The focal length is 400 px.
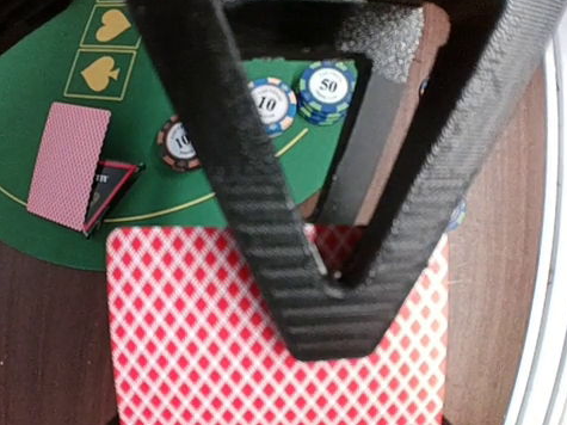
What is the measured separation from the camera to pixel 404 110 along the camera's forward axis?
0.28 m

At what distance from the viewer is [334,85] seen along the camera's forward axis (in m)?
0.27

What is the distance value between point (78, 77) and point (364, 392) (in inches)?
12.47

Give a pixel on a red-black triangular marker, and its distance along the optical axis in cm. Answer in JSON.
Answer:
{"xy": [113, 191], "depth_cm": 26.4}

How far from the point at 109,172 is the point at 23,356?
169 mm

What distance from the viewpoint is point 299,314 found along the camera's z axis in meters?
0.06

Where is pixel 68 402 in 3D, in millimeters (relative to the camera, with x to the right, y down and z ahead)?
(-169, 150, 261)

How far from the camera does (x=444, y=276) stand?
0.07 m

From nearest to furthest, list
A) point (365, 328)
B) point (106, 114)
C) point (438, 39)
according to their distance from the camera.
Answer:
1. point (365, 328)
2. point (106, 114)
3. point (438, 39)

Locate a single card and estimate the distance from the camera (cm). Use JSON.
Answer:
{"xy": [69, 165], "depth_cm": 26.5}

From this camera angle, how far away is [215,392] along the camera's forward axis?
0.221 ft

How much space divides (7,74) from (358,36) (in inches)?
13.29

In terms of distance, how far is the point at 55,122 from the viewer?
0.27 meters

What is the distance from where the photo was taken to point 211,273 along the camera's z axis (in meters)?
0.07

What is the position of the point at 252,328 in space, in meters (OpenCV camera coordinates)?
(-0.005, 0.020, 0.068)

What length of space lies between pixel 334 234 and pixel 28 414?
1.096 feet

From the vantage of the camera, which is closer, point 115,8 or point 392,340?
point 392,340

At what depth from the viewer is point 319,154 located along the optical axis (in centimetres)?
27.6

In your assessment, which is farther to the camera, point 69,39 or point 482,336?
point 69,39
